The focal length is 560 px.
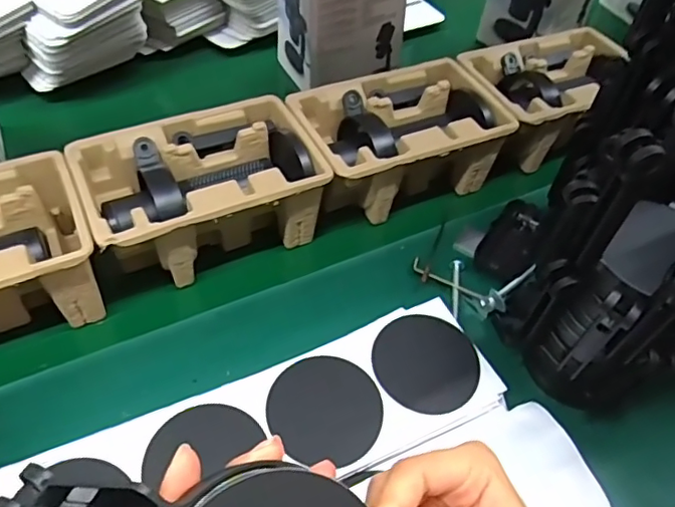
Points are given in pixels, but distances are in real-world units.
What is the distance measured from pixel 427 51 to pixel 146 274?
666 millimetres

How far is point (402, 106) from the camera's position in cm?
68.0

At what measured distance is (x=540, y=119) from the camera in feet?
2.051

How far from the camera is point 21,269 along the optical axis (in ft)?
1.466

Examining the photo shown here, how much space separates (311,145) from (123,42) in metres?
0.384

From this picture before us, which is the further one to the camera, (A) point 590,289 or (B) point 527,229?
(B) point 527,229

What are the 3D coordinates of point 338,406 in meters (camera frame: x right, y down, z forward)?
(0.000, 0.127, 0.467)

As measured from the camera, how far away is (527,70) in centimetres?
70.1

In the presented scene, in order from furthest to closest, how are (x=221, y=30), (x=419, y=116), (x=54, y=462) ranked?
(x=221, y=30) > (x=419, y=116) > (x=54, y=462)

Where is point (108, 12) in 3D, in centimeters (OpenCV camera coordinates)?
(-30.1, -31.8, 73.9)

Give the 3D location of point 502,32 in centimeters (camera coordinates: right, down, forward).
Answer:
(25.9, -34.6, 87.8)

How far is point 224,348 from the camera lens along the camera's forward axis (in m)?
0.526

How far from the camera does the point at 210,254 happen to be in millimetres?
605

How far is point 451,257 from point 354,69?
333 mm

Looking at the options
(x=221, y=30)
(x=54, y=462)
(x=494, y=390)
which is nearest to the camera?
(x=54, y=462)

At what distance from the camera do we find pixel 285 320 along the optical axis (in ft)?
1.837

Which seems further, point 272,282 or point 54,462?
point 272,282

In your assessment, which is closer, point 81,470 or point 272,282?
point 81,470

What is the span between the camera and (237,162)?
23.12 inches

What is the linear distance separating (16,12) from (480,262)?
0.654m

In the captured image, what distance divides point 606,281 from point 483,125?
0.890 feet

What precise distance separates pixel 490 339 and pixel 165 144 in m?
0.379

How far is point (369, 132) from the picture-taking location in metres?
0.594
